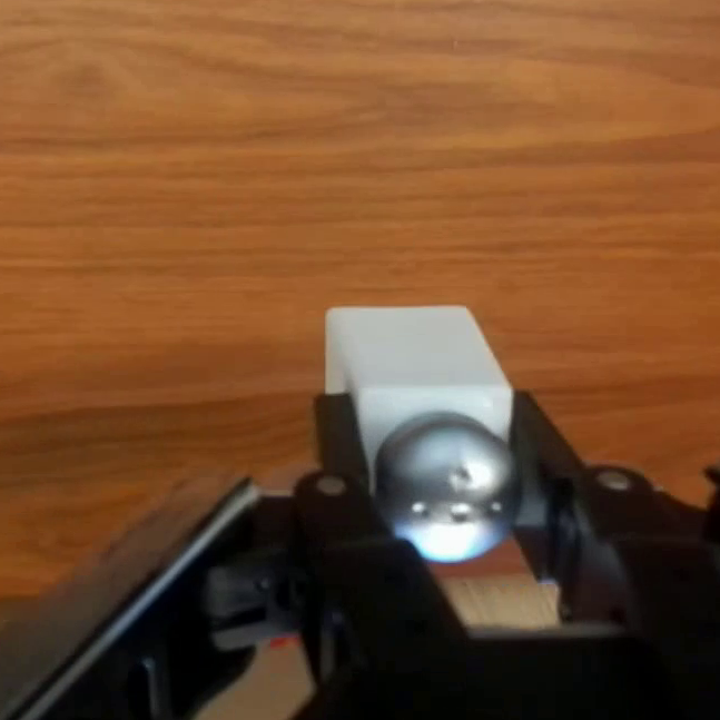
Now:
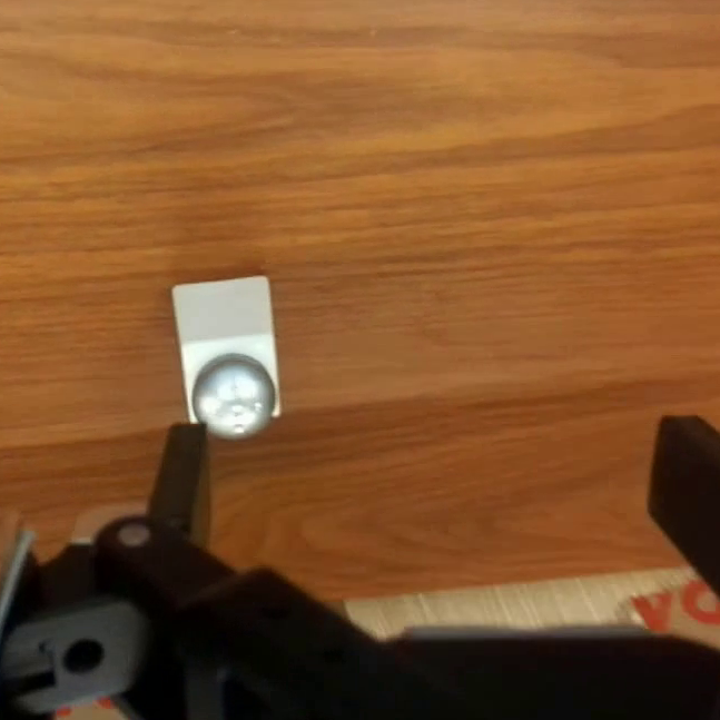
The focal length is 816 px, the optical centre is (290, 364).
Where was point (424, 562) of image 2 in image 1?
hidden
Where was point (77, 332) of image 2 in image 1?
[176, 300]
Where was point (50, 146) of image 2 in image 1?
[169, 129]
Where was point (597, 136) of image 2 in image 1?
[648, 144]
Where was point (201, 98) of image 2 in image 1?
[304, 93]
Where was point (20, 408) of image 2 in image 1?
[118, 370]
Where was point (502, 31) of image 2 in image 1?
[569, 48]
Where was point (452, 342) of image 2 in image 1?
[512, 328]
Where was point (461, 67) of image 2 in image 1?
[532, 77]
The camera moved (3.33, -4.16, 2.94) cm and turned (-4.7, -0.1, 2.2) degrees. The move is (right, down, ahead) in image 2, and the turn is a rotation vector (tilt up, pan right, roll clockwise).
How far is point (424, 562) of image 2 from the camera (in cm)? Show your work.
Same point in image 1: hidden, so can't triangulate
Estimated depth ≈ 38.3 cm
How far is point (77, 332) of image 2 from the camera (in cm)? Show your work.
Same point in image 1: (176, 300)
Lens distortion: small
Corrected for the turn = (176, 300) rotated by (4.7, 0.1, -2.2) degrees = (173, 237)
Parallax in x = 173 - 77 = 96 px
Pixels from centre = 173 - 290 = -117 px
Depth = (focal length * move right - pixels from centre * move ahead) / parallax = (816 * 3.33 - (-117) * 2.94) / 96 = (2717.28 - (-343.98)) / 96 = 3061.26 / 96 = 31.9 cm
